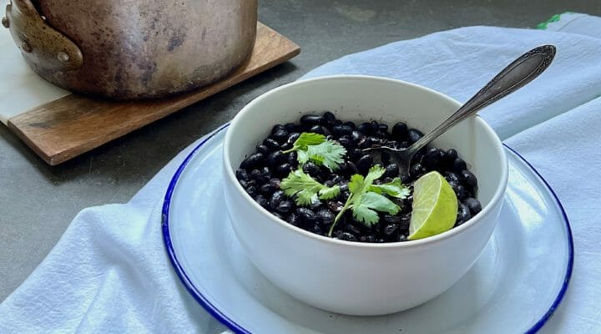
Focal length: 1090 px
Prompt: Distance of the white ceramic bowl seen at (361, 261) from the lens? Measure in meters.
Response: approx. 0.536 m

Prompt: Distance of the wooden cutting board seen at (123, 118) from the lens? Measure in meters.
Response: approx. 0.777 m

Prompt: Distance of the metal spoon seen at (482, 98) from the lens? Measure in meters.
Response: approx. 0.627 m

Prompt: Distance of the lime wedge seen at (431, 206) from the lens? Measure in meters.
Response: approx. 0.561 m

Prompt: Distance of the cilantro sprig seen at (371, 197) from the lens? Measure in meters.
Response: approx. 0.575 m

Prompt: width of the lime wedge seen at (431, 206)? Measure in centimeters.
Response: approx. 2.3 cm

